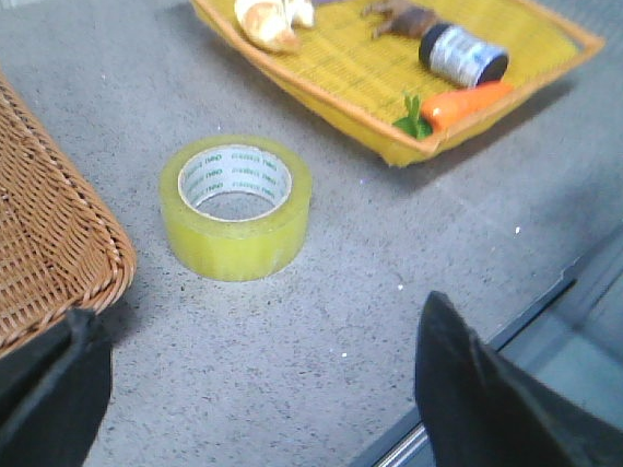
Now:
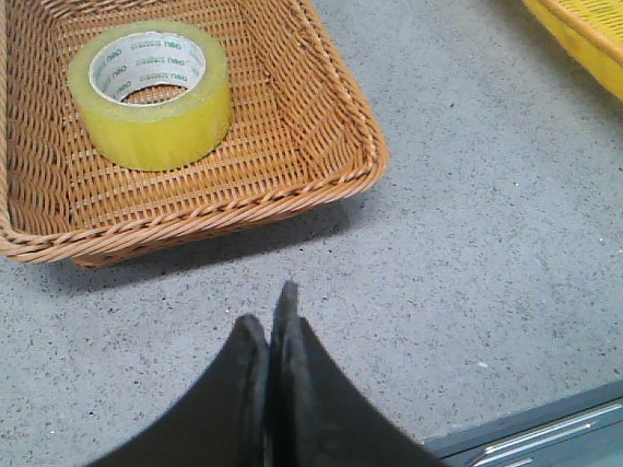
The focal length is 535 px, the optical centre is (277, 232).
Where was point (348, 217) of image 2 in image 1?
[123, 323]
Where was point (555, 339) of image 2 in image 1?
[349, 386]
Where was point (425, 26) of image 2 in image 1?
[171, 105]
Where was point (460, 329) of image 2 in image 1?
[260, 409]
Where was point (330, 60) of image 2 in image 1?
[59, 167]
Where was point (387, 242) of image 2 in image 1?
[170, 338]
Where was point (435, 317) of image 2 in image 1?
[233, 405]
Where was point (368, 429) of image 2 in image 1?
on the gripper
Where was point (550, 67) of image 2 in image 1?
[291, 120]
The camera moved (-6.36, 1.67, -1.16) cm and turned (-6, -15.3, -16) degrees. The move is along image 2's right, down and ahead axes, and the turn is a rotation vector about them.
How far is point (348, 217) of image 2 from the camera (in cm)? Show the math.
Same point in image 1: (123, 323)
Lens distortion: small
With the camera's turn undone = (123, 323) rotated by (6, 15.3, 16) degrees = (259, 240)
Shift in x = 259 - 348 = -89 px
Pixels from centre = 259 - 277 = -18 px
Depth = (focal length * move right - pixels from centre * move ahead) / shift = (535 * (-6.36) - (-18) * (-1.16)) / (-89) = (-3402.6 - 20.88) / (-89) = -3423.48 / (-89) = 38.5 cm
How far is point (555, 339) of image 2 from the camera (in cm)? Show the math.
Same point in image 1: (349, 386)
Lens distortion: small
With the camera's turn undone = (349, 386) rotated by (6, 15.3, 16) degrees = (457, 370)
Shift in x = 457 - 555 = -98 px
Pixels from centre = 457 - 277 = 180 px
Depth = (focal length * move right - pixels from centre * move ahead) / shift = (535 * (-6.36) - 180 * (-1.16)) / (-98) = (-3402.6 - (-208.8)) / (-98) = -3193.8 / (-98) = 32.6 cm
